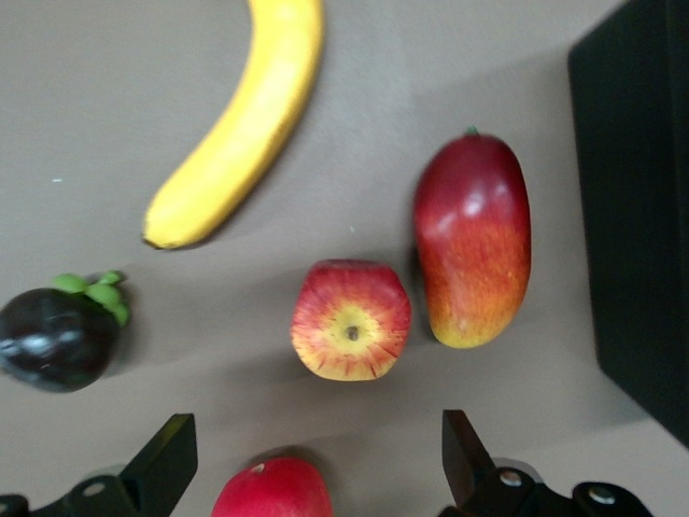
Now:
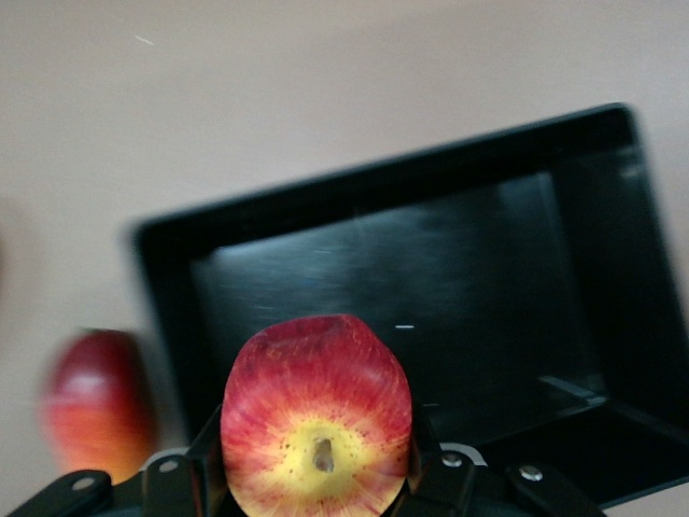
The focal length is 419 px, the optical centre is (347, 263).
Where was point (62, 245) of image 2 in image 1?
[399, 22]
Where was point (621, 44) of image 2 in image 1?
out of view
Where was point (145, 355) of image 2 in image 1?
hidden
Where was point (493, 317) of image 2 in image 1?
out of view
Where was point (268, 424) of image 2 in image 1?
moved
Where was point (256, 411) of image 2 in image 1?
moved
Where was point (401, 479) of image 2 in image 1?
moved
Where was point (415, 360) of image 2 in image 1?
out of view
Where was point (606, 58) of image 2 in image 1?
out of view
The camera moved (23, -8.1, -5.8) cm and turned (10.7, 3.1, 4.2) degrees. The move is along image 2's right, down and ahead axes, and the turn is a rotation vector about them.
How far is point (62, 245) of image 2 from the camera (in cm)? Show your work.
Same point in image 1: (399, 22)
Lens distortion: small
With the camera's turn undone = (399, 22) rotated by (-10.7, -3.1, -4.2) degrees = (359, 116)
Parallax in x = 359 − 62 = 297 px
Pixels from centre = 359 − 347 = 12 px
Depth = (focal length × move right − pixels from centre × move ahead) ÷ parallax = (419 × 23 − 12 × (-5.8)) ÷ 297 = (9637 − (-69.6)) ÷ 297 = 9706.6 ÷ 297 = 32.7 cm
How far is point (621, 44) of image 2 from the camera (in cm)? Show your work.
Same point in image 1: out of view, so can't triangulate
Estimated depth ≈ 36.1 cm
